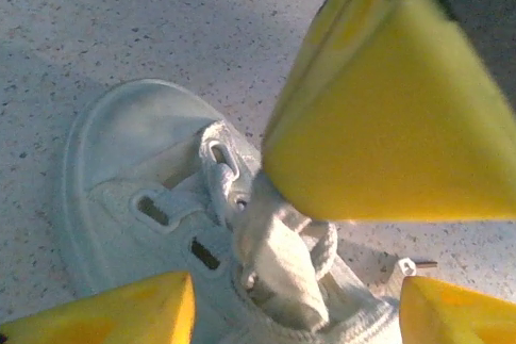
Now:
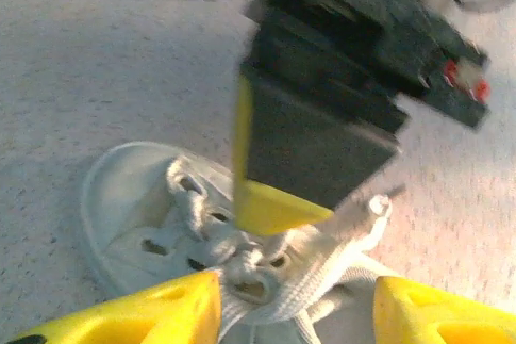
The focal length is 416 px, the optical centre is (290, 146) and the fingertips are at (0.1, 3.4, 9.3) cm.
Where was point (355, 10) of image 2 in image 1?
out of view
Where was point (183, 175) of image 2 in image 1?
[219, 142]
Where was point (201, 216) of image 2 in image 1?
[229, 198]
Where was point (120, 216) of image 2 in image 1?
[126, 157]
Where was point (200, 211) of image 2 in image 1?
[228, 191]
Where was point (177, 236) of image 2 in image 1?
[189, 209]
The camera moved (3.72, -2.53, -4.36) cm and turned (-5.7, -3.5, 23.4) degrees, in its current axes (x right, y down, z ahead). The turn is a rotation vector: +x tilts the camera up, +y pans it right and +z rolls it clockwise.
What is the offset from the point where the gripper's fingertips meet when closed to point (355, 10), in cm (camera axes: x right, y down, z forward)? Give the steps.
Same point in image 1: out of view, so can't triangulate
Depth by eye: about 10.6 cm
Right of the camera = (x - centre x) * depth / focal length = (355 - 290) * 10.6 / 416 = 1.7 cm
Down from the camera = (y - centre y) * depth / focal length = (10 - 146) * 10.6 / 416 = -3.5 cm
From the fingertips = (right, down, depth) - fingertips = (1.7, -3.5, 10.6) - (0.1, 3.4, 9.3) = (1.6, -6.9, 1.3) cm
Between the fingers? no
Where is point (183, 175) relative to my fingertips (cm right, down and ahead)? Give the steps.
Same point in image 1: (219, 142)
Lens distortion: small
Without the rotation = (219, 142) rotated by (5.7, 3.5, -23.4) degrees = (240, 125)
Parallax in x = 240 - 183 = 57 px
Pixels from centre = 240 - 290 = -50 px
Depth = (focal length * move right - pixels from centre * move ahead) / parallax = (416 * 3.72 - (-50) * (-4.36)) / 57 = (1547.52 - 218) / 57 = 1329.52 / 57 = 23.3 cm
Right of the camera = (x - centre x) * depth / focal length = (183 - 290) * 23.3 / 416 = -6.0 cm
Down from the camera = (y - centre y) * depth / focal length = (175 - 146) * 23.3 / 416 = 1.6 cm
From the fingertips = (right, down, depth) - fingertips = (-6.0, 1.6, 23.3) - (0.1, 3.4, 9.3) = (-6.1, -1.8, 14.0) cm
Between the fingers? no
